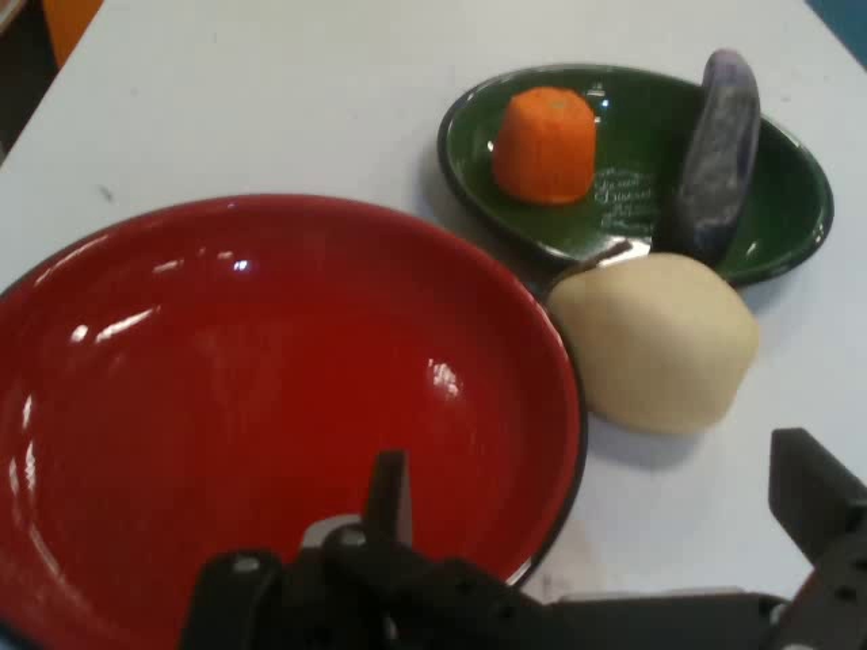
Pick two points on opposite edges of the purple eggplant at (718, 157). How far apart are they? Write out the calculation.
True size ≈ 3.8 cm
Endpoints: (687, 148), (754, 169)
Apparent size = sqrt((754 - 687)^2 + (169 - 148)^2) = 70 px
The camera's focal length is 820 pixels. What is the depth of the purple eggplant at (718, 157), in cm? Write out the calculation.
Depth = focal length * true size / apparent size = 820 * 3.8 / 70 = 44.5 cm
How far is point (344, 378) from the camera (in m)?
0.366
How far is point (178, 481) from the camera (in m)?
0.320
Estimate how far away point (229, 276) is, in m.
0.395
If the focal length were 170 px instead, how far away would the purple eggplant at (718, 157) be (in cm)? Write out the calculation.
Depth = focal length * true size / apparent size = 170 * 3.8 / 70 = 9.2 cm
